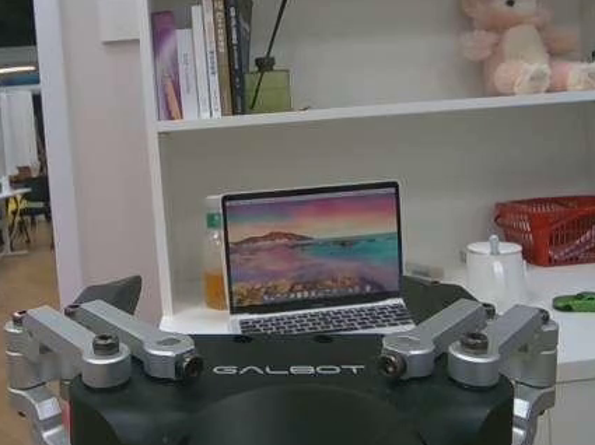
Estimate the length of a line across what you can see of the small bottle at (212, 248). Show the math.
Real size ≈ 20.2 cm
Opposite edges: (210, 196), (215, 308)
Apparent size = √((215 − 210)² + (308 − 196)²) = 112 px
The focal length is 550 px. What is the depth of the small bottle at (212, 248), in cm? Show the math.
Distance = focal length × real size / apparent size = 550 × 20.2 / 112 = 99.2 cm
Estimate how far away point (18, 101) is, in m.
5.799
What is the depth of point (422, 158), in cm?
123.8
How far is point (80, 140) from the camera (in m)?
1.204
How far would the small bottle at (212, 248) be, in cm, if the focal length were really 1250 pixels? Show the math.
Distance = focal length × real size / apparent size = 1250 × 20.2 / 112 = 225.4 cm
